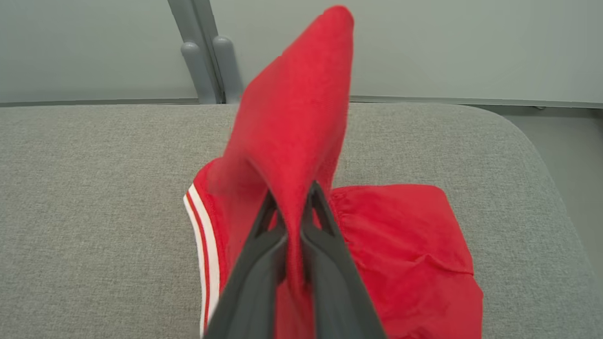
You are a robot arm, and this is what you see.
- From where this photo was taken, how far away is point [227, 41]?
- From where the picture was taken, point [227, 41] is about 21.5 in away.
- point [215, 121] or point [165, 304] nearer to camera
- When point [215, 121] and point [165, 304] are compared by distance to the camera, the closer is point [165, 304].
- Work out how far point [165, 304] is from point [37, 226].
- Point [165, 304] and point [37, 226] sit about 5.6 in from each other.
- How far is point [37, 226] from me, looking through this camera?
- The range from the camera to point [37, 226] is 10.5 in.
- Is distance camera to point [131, 314] smaller than 20 in? Answer yes or no.
- yes
- What's the straight distance from point [215, 121] over to point [404, 195]?
- Going straight from point [215, 121] to point [404, 195] covers 8.1 in.
